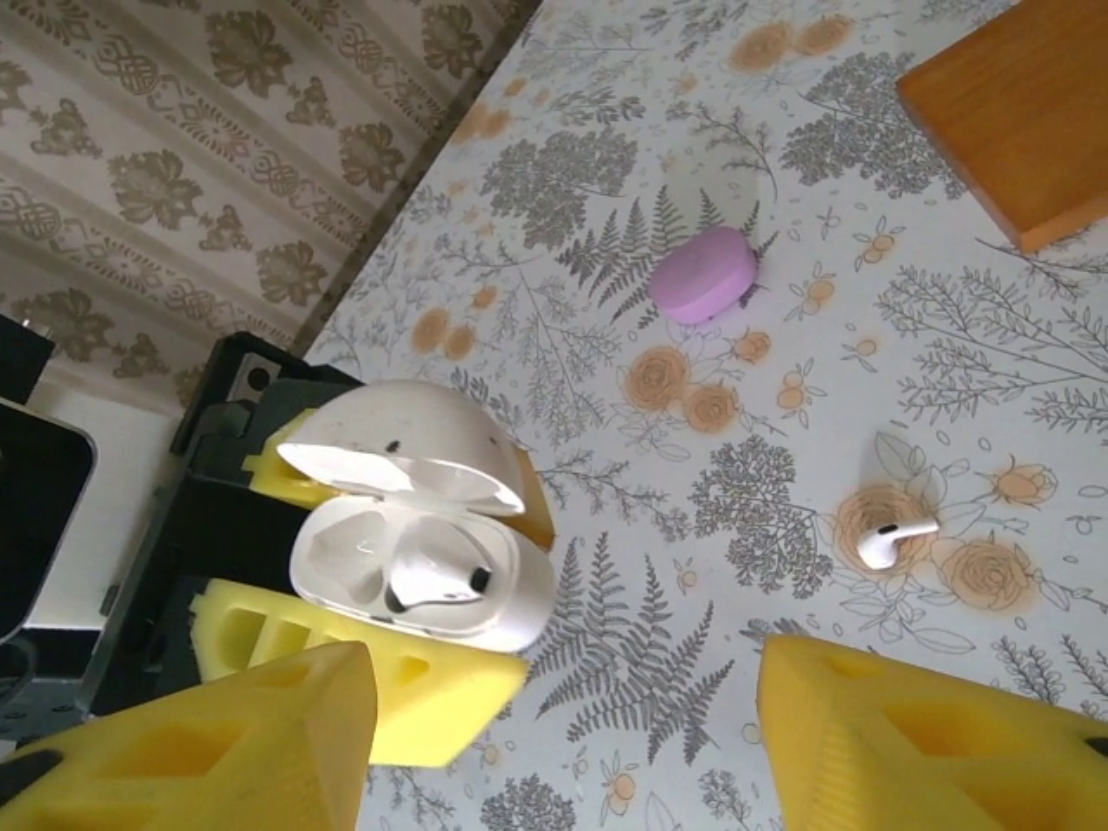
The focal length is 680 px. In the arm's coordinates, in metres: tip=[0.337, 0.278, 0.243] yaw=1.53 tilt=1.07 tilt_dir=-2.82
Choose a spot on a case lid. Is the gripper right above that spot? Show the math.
Case lid: pixel (418, 442)
Going straight down, the gripper lands at: (893, 749)
Offset right in the picture ≈ -0.014 m
Offset up in the picture ≈ 0.032 m
Picture right, in the arm's axes = (cos(yaw), sin(yaw)) = (cos(1.53), sin(1.53)) = (0.041, 0.999)
Picture up, in the arm's axes = (-sin(yaw), cos(yaw)) = (-0.999, 0.041)
Move = offset right × picture right + offset up × picture up = -0.014 × (0.041, 0.999) + 0.032 × (-0.999, 0.041) = (-0.033, -0.013) m
New position = tip + move = (0.337, 0.278) + (-0.033, -0.013) = (0.304, 0.265) m
Distance to move = √((-0.033)² + (-0.013)²) = 0.035 m
Lined up (within 0.02 m)? 0.035 ≥ 0.02, so no
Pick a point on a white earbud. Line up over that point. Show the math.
White earbud: pixel (875, 544)
Going straight down, the gripper lands at: (893, 749)
Offset right in the picture ≈ 0.014 m (measured parallel to the ground, though from here the point appears left of the landing spot)
Offset up in the picture ≈ 0.075 m
Picture right, in the arm's axes = (cos(yaw), sin(yaw)) = (cos(1.53), sin(1.53)) = (0.041, 0.999)
Picture up, in the arm's axes = (-sin(yaw), cos(yaw)) = (-0.999, 0.041)
Move = offset right × picture right + offset up × picture up = 0.014 × (0.041, 0.999) + 0.075 × (-0.999, 0.041) = (-0.074, 0.017) m
New position = tip + move = (0.337, 0.278) + (-0.074, 0.017) = (0.263, 0.295) m
Distance to move = √((-0.074)² + 0.017²) = 0.076 m
Lined up already (within 0.02 m)? 0.076 ≥ 0.02, so no
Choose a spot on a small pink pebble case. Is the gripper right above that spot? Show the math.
Small pink pebble case: pixel (710, 272)
Going straight down, the gripper lands at: (893, 749)
Offset right in the picture ≈ -0.029 m
Offset up in the picture ≈ 0.230 m
Picture right, in the arm's axes = (cos(yaw), sin(yaw)) = (cos(1.53), sin(1.53)) = (0.041, 0.999)
Picture up, in the arm's axes = (-sin(yaw), cos(yaw)) = (-0.999, 0.041)
Move = offset right × picture right + offset up × picture up = -0.029 × (0.041, 0.999) + 0.230 × (-0.999, 0.041) = (-0.231, -0.020) m
New position = tip + move = (0.337, 0.278) + (-0.231, -0.020) = (0.106, 0.258) m
Distance to move = √((-0.231)² + (-0.020)²) = 0.232 m
Lined up (within 0.02 m)? 0.232 ≥ 0.02, so no
